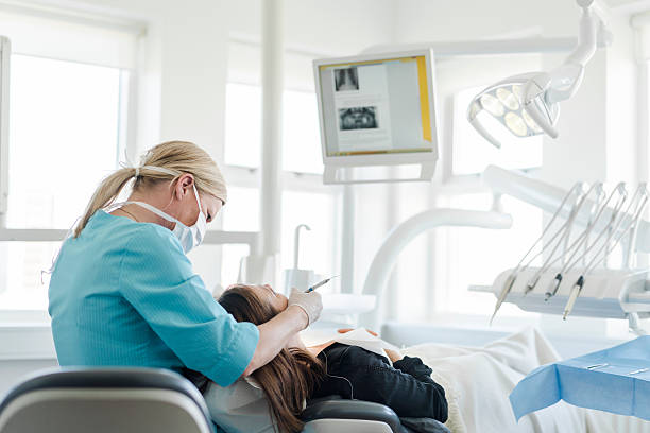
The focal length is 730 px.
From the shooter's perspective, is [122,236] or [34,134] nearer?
[122,236]

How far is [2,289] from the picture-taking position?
10.6ft

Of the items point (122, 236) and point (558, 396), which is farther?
point (558, 396)

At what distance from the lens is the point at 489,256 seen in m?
3.89

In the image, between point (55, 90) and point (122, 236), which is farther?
point (55, 90)

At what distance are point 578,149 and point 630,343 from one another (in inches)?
57.4

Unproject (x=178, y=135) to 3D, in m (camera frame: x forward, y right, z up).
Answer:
(3.36, -0.67, 0.37)

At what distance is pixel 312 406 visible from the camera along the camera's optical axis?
1517 millimetres

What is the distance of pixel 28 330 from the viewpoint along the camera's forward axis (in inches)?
114

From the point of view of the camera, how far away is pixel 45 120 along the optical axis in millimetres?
3311

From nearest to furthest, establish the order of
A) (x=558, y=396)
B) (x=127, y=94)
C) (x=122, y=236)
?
(x=122, y=236), (x=558, y=396), (x=127, y=94)

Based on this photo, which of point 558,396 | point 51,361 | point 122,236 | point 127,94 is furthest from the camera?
point 127,94

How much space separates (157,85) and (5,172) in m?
1.01

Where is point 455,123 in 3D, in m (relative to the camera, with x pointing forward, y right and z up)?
(4.10, 0.73, 0.52)

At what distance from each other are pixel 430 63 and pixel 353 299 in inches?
34.1

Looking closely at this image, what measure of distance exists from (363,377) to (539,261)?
7.13 ft

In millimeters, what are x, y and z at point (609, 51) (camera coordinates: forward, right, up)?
(3164, 1229, 714)

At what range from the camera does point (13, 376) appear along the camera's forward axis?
286 cm

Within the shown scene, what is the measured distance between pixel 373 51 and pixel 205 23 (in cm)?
115

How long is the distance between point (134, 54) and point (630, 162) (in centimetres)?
234

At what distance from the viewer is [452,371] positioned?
2.11 meters

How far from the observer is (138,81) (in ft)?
11.5

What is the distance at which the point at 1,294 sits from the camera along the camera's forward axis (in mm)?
3225
